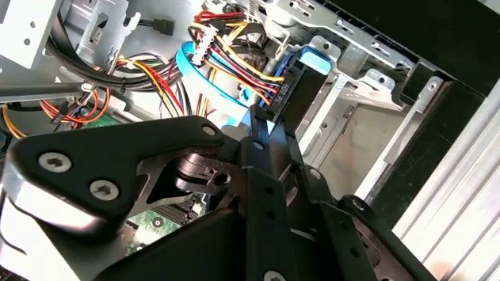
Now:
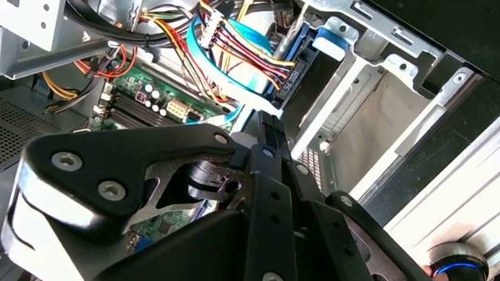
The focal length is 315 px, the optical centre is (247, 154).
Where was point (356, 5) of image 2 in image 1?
[338, 21]
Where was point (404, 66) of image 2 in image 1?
[382, 79]
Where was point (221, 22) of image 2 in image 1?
[215, 37]
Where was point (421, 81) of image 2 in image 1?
[400, 91]
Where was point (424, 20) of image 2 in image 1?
[398, 32]
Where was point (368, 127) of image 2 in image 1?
[343, 163]
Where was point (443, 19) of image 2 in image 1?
[413, 31]
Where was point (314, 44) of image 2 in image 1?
[301, 60]
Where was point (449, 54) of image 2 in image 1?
[422, 63]
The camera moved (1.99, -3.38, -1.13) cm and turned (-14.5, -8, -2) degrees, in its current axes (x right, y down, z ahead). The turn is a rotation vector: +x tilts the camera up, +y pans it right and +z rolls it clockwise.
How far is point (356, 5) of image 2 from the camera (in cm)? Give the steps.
Match in image 1: (338, 21)
Lens distortion: small
With the camera's turn undone = (338, 21) rotated by (14.5, 8, 2) degrees = (415, -94)
Parallax in y = -94 − 5 = -99 px
Pixels from centre = -94 − 154 = -248 px
Depth = (focal length × move down − pixels from centre × move ahead) / parallax = (315 × (-3.38) − (-248) × (-1.13)) / (-99) = (-1064.7 − 280.24) / (-99) = -1344.94 / (-99) = 13.6 cm
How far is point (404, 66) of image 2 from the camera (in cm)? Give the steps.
Match in image 1: (382, 79)
Lens distortion: small
With the camera's turn undone = (382, 79) rotated by (14.5, 8, 2) degrees = (460, -16)
Parallax in y = -16 − 66 = -82 px
Pixels from centre = -16 − 154 = -170 px
Depth = (focal length × move down − pixels from centre × move ahead) / parallax = (315 × (-3.38) − (-170) × (-1.13)) / (-82) = (-1064.7 − 192.1) / (-82) = -1256.8 / (-82) = 15.3 cm
